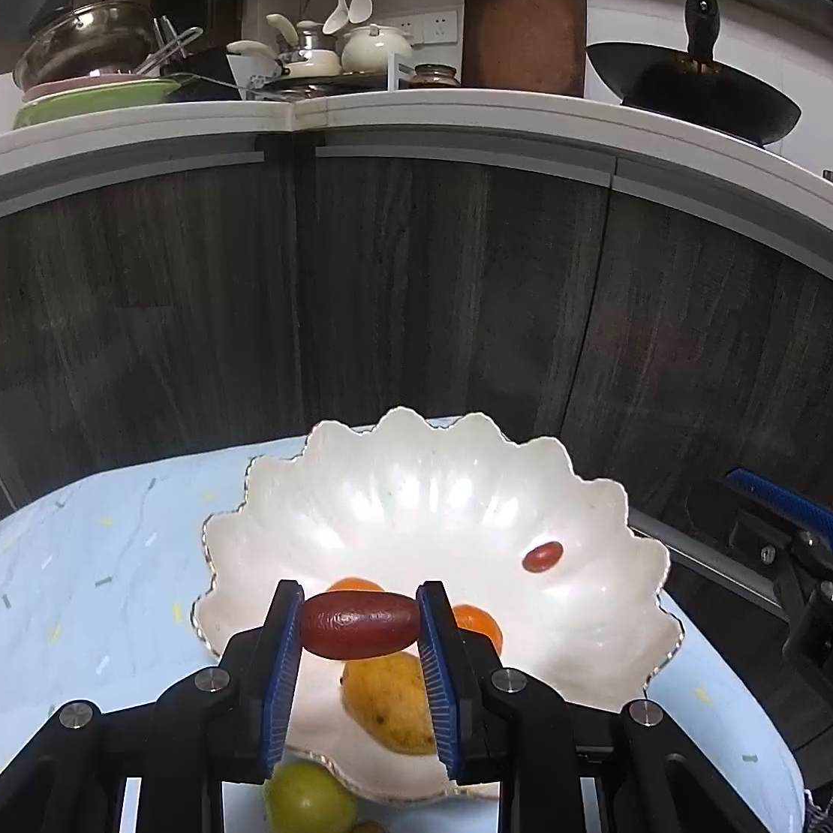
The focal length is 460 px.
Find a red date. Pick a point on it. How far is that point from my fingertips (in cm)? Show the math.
Where the fingertips would meet: at (358, 596), depth: about 13.1 cm
Red date: at (341, 625), depth: about 10.5 cm
Forward = object depth - fingertip depth = 10.5 - 13.1 = -2.6 cm
Right of the fingertips: about -0.4 cm
Down from the fingertips: about 0.0 cm
Distance = sqrt(forward^2 + right^2 + down^2) = sqrt((-2.6)^2 + (-0.4)^2 + 0.0^2) = 2.6 cm
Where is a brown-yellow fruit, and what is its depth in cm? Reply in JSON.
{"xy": [383, 693], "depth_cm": 21.2}
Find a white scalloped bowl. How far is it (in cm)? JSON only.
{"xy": [404, 503], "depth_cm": 36.0}
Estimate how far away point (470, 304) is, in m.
0.455
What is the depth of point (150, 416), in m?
0.505
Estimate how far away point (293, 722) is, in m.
0.203
